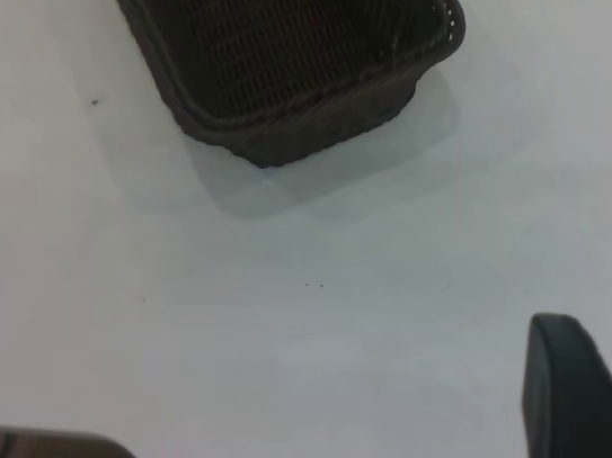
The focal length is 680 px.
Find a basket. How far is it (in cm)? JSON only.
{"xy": [281, 30], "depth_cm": 54.3}
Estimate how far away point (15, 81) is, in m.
0.546
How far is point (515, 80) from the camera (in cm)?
54.7
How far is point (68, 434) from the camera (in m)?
0.414
